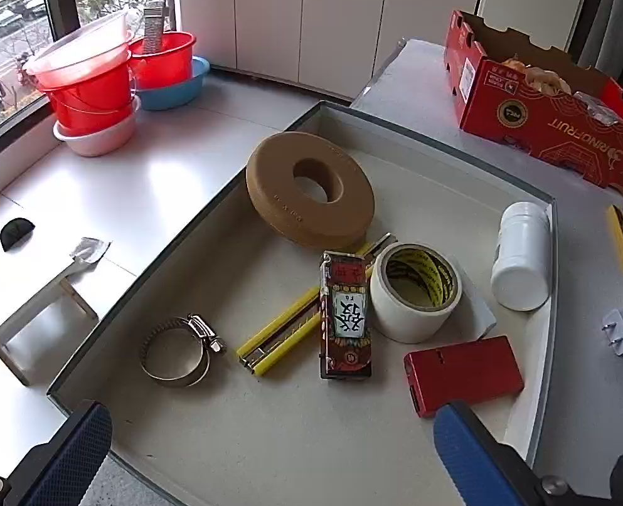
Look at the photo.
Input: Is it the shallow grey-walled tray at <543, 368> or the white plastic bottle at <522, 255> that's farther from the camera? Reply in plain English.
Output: The more distant is the white plastic bottle.
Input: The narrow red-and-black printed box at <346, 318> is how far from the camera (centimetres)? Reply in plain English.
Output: That's 18.8 cm.
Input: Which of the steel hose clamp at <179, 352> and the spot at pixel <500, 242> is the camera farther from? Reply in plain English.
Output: the spot at pixel <500, 242>
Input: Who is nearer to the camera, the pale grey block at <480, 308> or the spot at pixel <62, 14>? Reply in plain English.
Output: The pale grey block at <480, 308>, I think.
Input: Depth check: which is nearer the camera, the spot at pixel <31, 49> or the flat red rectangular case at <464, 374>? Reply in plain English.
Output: Looks like the flat red rectangular case at <464, 374>.
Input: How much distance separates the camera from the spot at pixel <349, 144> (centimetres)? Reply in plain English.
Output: That's 31.7 cm.
